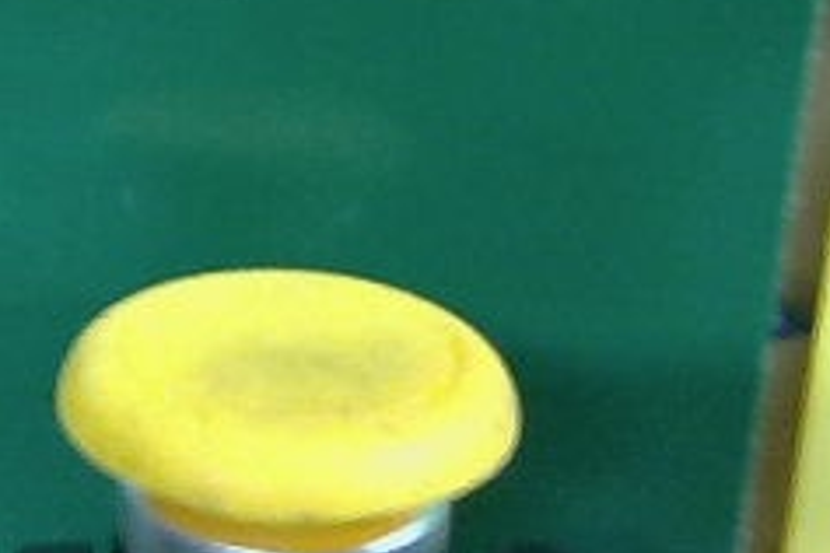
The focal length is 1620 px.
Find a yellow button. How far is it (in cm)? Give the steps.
Location: (285, 407)
Edges: (61, 383), (517, 434)
Size in pixels = sqrt((517 - 61)**2 + (434 - 383)**2) = 459 px
Physical size ~ 4.1 cm
Distance = focal length * physical size / size in pixels = 1620 * 4.1 / 459 = 14.5 cm
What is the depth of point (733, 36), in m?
0.17
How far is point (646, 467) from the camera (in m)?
0.18
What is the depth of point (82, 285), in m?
0.17
